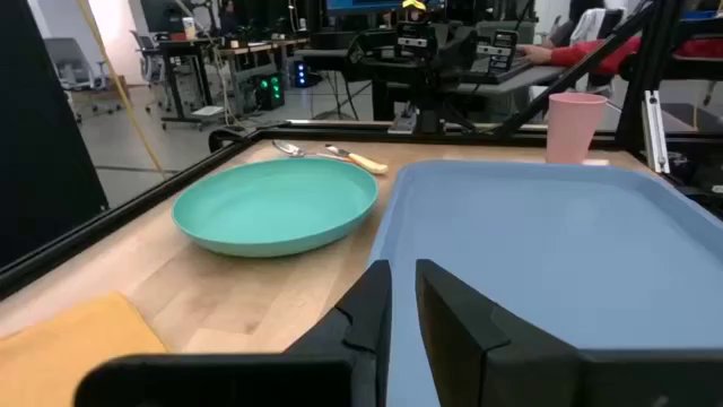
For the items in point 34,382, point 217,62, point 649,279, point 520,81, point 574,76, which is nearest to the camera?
point 34,382

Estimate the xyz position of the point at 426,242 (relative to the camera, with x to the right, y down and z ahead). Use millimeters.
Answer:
(70, 40, 414)

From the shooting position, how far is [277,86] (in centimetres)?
483.2

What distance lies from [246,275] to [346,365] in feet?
1.194

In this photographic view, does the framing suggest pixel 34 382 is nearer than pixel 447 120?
Yes

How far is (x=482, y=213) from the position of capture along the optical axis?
1.543 ft

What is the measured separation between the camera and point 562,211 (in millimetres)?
465

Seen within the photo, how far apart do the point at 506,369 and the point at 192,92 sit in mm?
5381

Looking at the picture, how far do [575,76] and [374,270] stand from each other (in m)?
0.694

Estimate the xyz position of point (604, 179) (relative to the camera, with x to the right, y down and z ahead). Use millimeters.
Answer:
(350, -40, 528)

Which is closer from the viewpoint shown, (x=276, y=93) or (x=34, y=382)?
(x=34, y=382)

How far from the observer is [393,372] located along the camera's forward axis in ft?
0.859

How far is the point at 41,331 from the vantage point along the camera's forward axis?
0.986 feet

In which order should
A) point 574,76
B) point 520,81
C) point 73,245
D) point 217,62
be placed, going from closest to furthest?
point 73,245 < point 574,76 < point 520,81 < point 217,62

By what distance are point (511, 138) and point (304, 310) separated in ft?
1.810

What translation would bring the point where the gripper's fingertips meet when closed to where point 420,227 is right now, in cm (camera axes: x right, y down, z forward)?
(5.8, 0.6, 33.4)

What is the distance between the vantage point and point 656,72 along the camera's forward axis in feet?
1.977

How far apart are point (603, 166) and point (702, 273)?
220mm

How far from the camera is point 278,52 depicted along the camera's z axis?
191.91 inches

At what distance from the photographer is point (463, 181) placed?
560 millimetres

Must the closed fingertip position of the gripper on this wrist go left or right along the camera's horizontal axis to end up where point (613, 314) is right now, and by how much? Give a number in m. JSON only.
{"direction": "right", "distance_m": 0.198}

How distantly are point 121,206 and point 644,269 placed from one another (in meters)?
0.635

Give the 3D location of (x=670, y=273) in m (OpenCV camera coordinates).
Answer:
(0.294, 0.063, 0.348)

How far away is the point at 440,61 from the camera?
51.5 centimetres

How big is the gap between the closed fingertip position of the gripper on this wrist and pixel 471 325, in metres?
0.044

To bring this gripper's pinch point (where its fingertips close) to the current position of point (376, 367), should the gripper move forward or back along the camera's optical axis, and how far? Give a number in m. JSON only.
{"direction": "back", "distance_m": 0.048}
